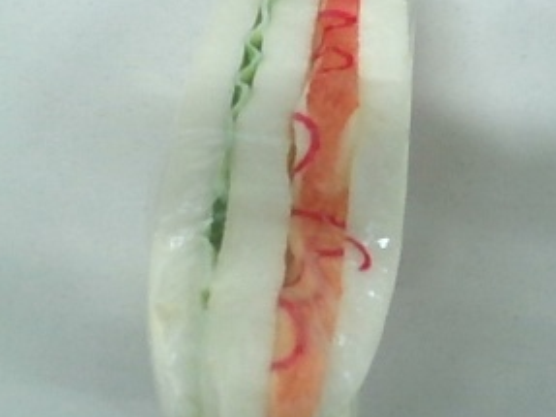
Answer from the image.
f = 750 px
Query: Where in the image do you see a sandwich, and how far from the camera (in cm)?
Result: (281, 237), 14.1 centimeters
